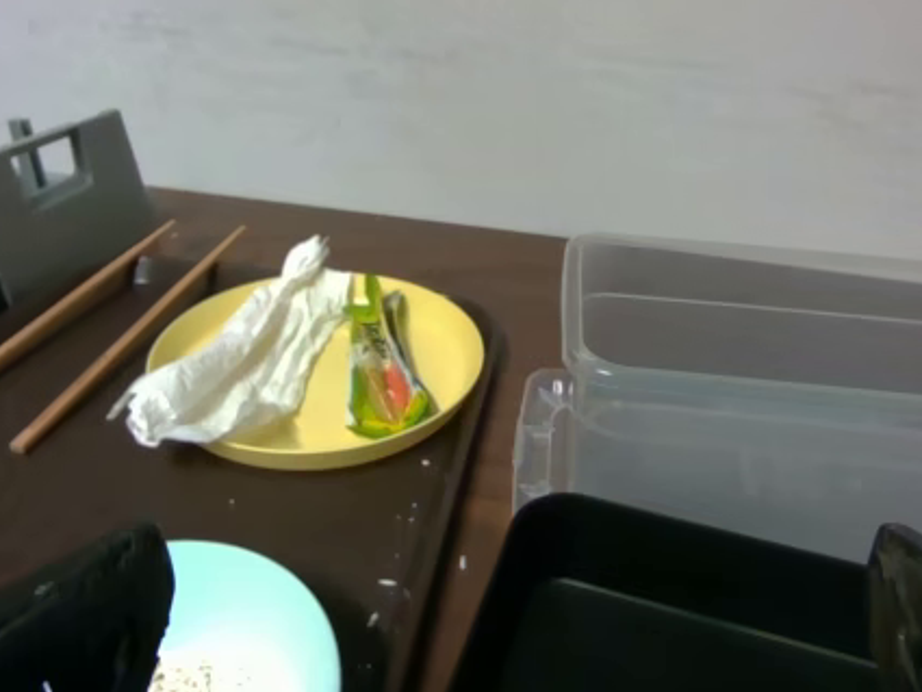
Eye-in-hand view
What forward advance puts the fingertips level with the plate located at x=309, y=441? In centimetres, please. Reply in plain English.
The plate located at x=309, y=441: 23.0 centimetres.
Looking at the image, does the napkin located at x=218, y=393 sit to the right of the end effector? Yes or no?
no
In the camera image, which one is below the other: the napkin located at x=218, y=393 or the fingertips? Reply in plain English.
In the camera image, the fingertips are below the napkin located at x=218, y=393.
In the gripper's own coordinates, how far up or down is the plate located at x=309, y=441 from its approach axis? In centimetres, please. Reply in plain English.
Go 13.1 centimetres down.
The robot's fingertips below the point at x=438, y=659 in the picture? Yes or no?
No.
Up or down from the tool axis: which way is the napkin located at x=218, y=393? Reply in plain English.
You'd move down.
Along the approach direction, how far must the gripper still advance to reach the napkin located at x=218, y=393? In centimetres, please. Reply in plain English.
Roughly 25.4 centimetres ahead of the tips.
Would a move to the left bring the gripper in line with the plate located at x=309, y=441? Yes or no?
yes
